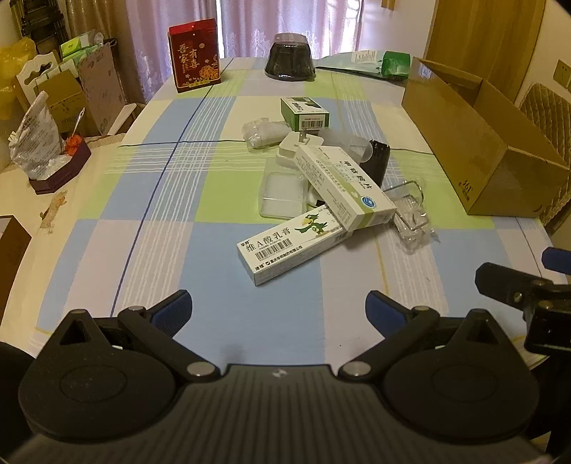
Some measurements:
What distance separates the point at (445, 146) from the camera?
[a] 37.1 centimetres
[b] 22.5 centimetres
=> [a] 37.1 centimetres
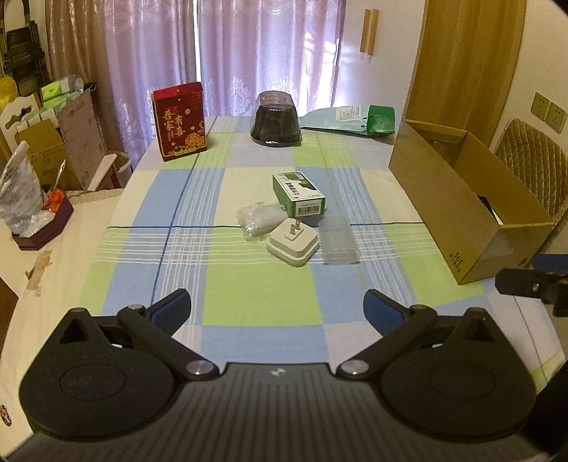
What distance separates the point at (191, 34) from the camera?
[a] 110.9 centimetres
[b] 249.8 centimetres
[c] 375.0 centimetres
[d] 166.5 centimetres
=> [a] 110.9 centimetres
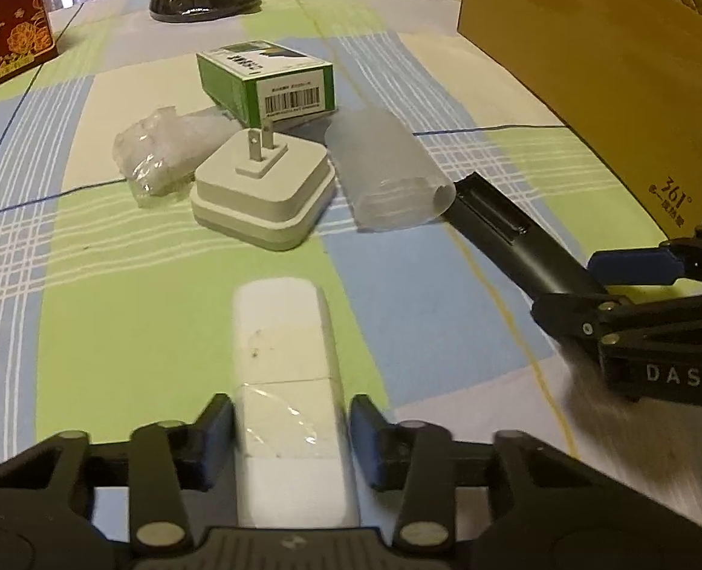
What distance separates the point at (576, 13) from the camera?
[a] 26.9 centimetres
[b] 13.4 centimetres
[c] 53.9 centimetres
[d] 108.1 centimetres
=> [a] 26.9 centimetres
